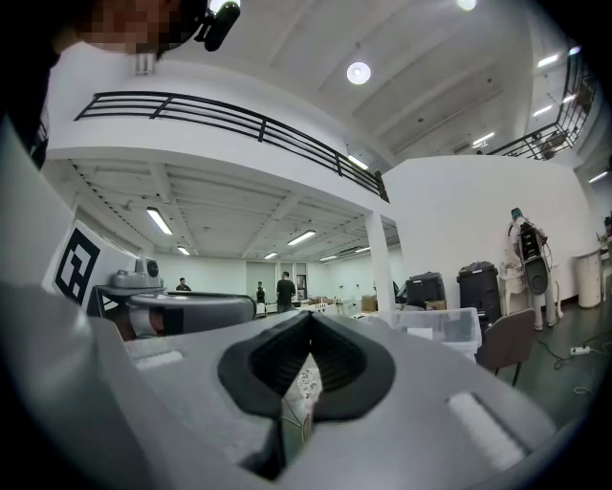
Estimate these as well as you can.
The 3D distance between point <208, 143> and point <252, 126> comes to eighty-seven centimetres.
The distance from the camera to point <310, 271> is six hundred forty-seven centimetres.
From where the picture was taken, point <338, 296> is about six hundred centimetres away.
